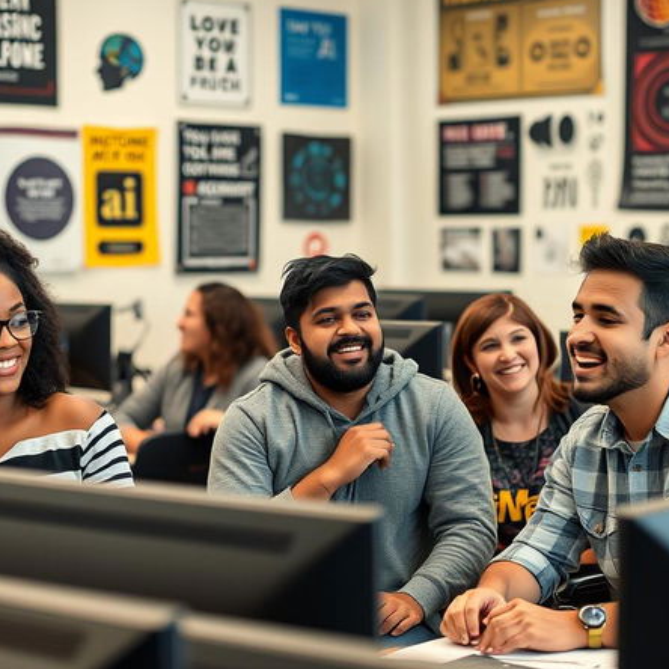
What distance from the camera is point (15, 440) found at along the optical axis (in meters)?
2.73

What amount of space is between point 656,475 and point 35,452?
1111 mm

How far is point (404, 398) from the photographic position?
305 cm

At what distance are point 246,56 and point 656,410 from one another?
13.9 ft

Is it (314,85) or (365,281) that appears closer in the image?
(365,281)

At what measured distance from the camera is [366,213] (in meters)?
6.90

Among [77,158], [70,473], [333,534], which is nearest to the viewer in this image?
[333,534]

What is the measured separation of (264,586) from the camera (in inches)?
54.2

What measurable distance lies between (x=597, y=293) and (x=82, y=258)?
370cm

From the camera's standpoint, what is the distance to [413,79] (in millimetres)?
6735

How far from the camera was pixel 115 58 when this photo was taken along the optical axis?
19.9 feet

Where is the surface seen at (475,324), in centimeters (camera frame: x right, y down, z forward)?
(35, -2, 368)

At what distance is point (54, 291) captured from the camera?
19.7 feet

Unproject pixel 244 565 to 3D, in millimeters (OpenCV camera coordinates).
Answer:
(-83, 215, 1377)

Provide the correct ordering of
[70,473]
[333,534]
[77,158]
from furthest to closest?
[77,158] > [70,473] > [333,534]

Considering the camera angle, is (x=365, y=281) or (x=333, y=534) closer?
(x=333, y=534)

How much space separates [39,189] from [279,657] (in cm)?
500

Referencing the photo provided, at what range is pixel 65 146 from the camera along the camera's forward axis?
594cm

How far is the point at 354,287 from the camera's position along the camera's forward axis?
10.1 feet

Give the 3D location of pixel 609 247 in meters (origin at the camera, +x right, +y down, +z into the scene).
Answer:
(0.49, -0.15, 2.59)

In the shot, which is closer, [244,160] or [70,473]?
[70,473]

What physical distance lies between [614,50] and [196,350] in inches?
85.1

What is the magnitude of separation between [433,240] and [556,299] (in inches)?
29.3
